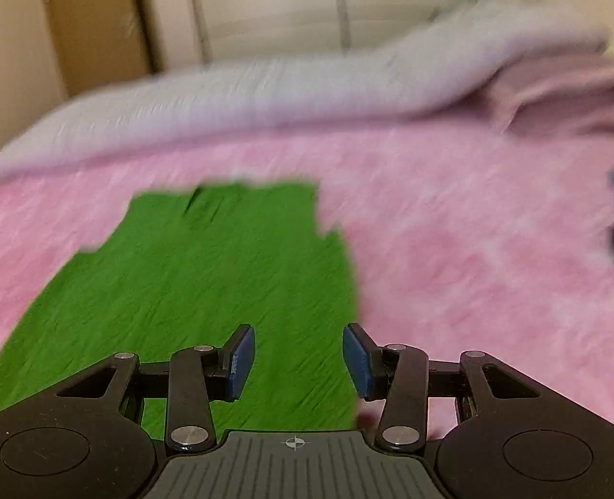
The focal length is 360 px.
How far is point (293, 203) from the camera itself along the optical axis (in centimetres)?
52.4

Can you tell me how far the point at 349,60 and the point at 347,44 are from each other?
113.4cm

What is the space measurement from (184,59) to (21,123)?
3.693 feet

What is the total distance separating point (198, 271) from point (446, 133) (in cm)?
58.8

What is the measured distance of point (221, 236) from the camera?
473mm

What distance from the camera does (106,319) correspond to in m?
0.35

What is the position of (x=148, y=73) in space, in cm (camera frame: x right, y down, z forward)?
(-93.4, -105.1, 181.6)

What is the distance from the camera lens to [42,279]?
1.513 feet

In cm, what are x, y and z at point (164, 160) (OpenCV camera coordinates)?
(-33.0, -20.9, 77.8)

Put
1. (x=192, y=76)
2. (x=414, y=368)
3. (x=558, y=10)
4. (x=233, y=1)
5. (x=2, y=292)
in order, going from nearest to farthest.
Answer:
(x=414, y=368) < (x=2, y=292) < (x=558, y=10) < (x=192, y=76) < (x=233, y=1)

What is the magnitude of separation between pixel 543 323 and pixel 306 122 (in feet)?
2.15

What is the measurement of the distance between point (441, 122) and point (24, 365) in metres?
0.89

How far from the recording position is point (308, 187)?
0.56 m

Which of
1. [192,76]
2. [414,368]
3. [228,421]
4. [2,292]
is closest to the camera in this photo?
[414,368]

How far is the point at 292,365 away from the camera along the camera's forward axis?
0.29 m

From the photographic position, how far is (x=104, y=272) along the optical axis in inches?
16.87

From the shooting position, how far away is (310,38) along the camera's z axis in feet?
6.09

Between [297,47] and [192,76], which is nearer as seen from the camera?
[192,76]

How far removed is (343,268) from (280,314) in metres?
0.09

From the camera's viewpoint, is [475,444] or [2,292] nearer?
[475,444]

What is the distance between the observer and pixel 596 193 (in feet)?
1.56

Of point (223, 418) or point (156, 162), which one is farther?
point (156, 162)

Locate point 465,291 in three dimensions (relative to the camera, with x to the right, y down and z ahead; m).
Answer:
(0.168, 0.044, 0.354)
